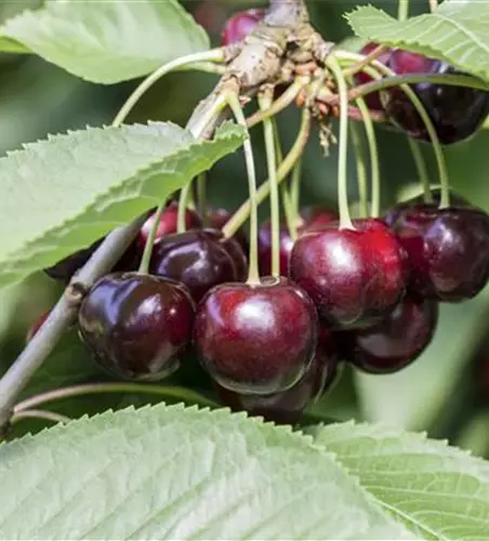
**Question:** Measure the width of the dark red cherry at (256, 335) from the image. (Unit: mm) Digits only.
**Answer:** 25

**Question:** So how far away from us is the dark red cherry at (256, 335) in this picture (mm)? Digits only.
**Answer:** 384

